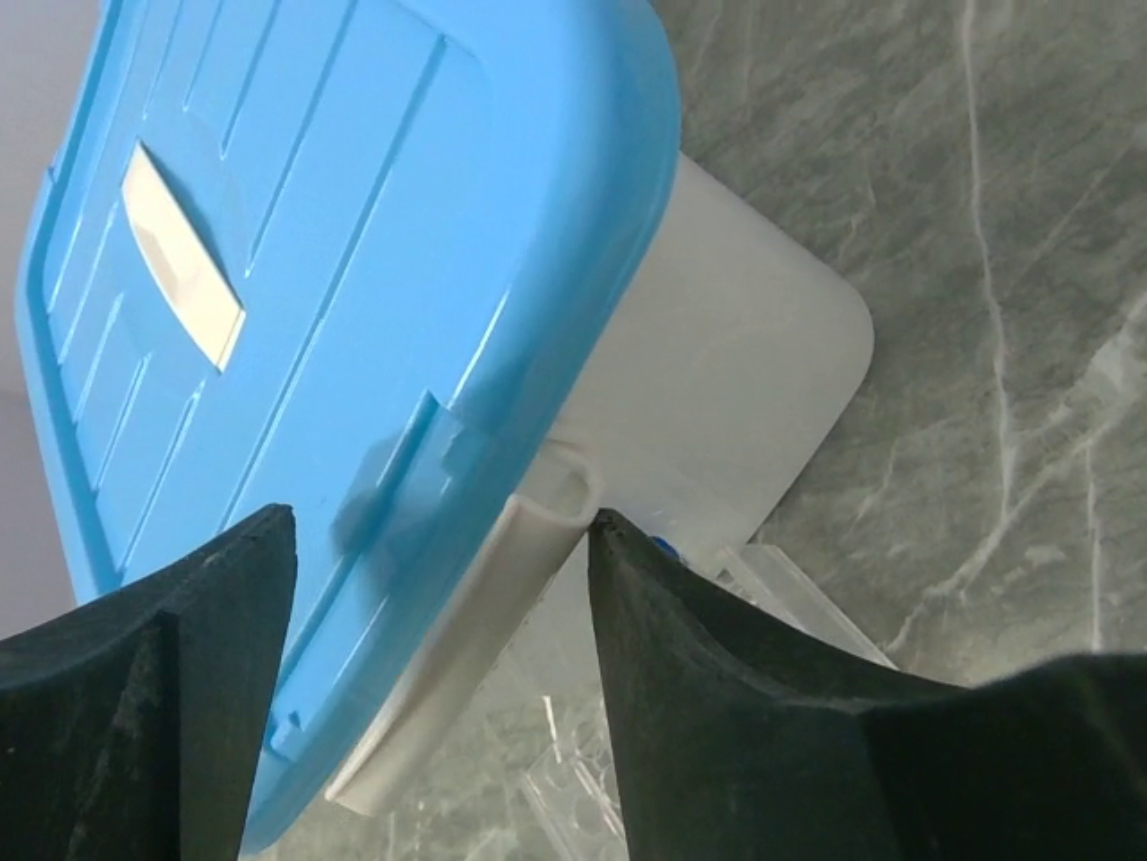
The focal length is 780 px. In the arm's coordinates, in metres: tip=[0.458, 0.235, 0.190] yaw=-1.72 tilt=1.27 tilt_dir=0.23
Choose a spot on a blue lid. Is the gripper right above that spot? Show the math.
Blue lid: at (407, 151)
Where the gripper would land: (437, 524)
Error right in the image: about -0.001 m
Error up in the image: about 0.077 m
Image right, in the arm's axes = (cos(yaw), sin(yaw)) = (cos(-1.72), sin(-1.72)) = (-0.149, -0.989)
Image up, in the arm's axes = (-sin(yaw), cos(yaw)) = (0.989, -0.149)
Move = error right * image right + error up * image up = -0.001 * (-0.149, -0.989) + 0.077 * (0.989, -0.149) = (0.076, -0.010) m
New position = tip + move = (0.458, 0.235) + (0.076, -0.010) = (0.534, 0.225) m
Distance to move = sqrt(0.076^2 + (-0.010)^2) = 0.077 m
Lined up (within 0.02 m)? 0.077 >= 0.02, so no
